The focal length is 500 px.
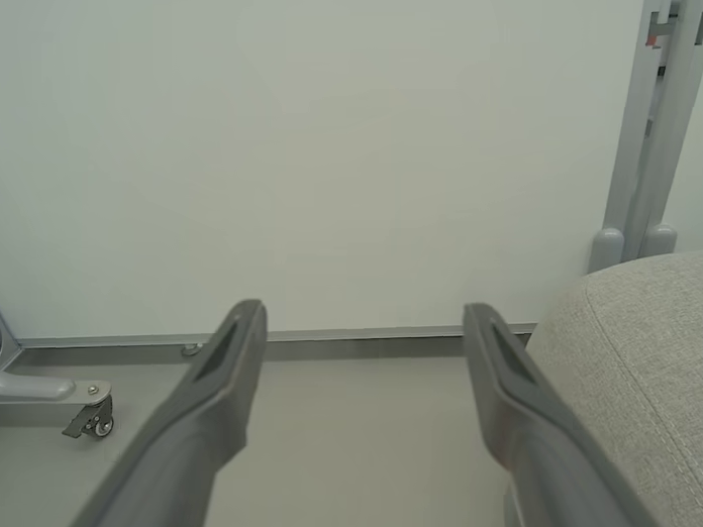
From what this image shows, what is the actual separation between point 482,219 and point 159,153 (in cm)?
44.6

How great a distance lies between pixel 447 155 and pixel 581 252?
0.793ft

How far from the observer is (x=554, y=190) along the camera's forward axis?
0.655 m

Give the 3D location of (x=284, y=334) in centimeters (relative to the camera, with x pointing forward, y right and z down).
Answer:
(80.1, -10.8, 11.7)

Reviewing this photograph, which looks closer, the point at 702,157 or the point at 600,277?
the point at 600,277

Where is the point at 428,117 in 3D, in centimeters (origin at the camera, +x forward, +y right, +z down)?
(61.7, 9.7, -18.1)

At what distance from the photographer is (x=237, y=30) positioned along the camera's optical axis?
57.7 cm

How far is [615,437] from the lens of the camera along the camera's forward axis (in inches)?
11.96

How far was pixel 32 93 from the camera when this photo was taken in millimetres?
623

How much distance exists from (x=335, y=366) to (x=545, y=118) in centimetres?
49.4

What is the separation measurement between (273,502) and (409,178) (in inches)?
17.94

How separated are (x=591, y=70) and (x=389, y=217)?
301mm

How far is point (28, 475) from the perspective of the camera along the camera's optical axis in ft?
2.259

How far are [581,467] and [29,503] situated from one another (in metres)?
0.803

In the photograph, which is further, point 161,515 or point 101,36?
point 101,36

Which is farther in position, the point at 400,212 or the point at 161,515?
the point at 400,212

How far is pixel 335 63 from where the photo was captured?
0.591m

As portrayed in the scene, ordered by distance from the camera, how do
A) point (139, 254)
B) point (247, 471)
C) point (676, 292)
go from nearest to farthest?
point (676, 292) < point (247, 471) < point (139, 254)

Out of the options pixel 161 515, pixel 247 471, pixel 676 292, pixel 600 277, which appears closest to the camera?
pixel 161 515

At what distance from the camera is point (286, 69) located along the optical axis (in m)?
0.597

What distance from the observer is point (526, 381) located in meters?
0.086

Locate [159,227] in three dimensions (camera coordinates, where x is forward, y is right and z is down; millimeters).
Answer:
(714, -279, -52)

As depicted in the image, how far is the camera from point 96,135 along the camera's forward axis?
649 millimetres
